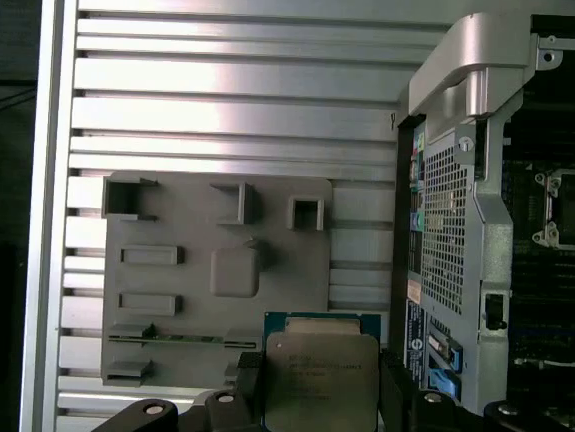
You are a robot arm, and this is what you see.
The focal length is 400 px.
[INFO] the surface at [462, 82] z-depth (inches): 9.5
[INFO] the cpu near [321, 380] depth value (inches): 5.9
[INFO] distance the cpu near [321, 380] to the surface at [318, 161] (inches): 10.6
